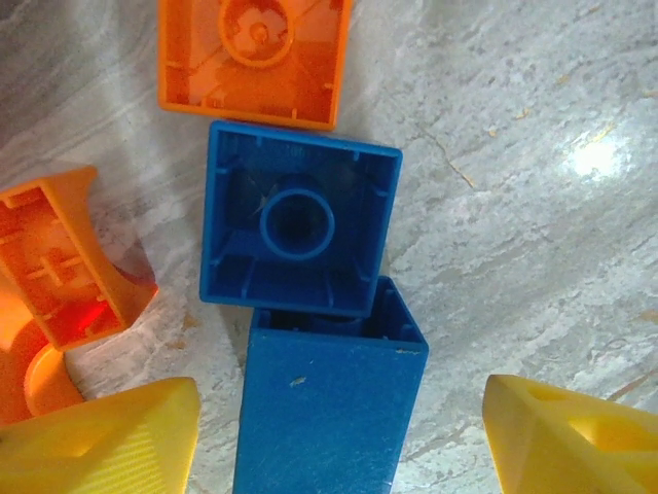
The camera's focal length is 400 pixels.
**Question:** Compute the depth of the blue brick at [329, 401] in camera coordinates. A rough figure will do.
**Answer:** approx. 0.07 m

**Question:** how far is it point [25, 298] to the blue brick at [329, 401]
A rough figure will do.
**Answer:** approx. 0.06 m

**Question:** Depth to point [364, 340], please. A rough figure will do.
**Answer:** approx. 0.07 m

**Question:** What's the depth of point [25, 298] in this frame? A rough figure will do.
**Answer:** approx. 0.07 m

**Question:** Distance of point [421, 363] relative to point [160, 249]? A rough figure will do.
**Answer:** approx. 0.06 m

